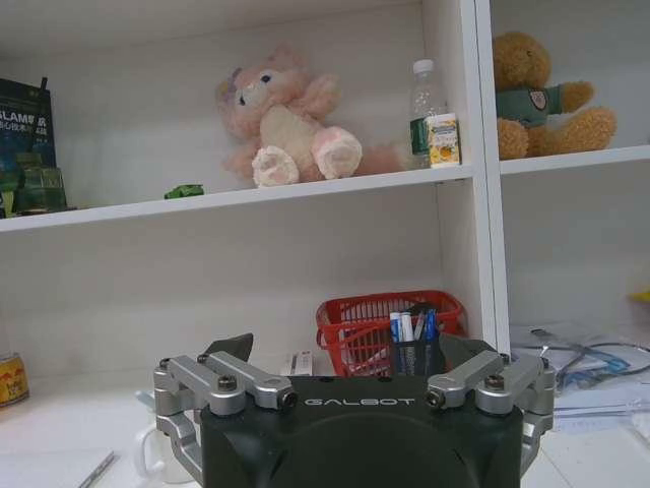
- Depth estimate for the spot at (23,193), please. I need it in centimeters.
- 71.5 cm
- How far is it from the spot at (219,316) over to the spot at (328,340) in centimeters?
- 29.2 cm
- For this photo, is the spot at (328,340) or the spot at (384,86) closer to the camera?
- the spot at (328,340)
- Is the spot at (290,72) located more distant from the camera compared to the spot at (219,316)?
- no
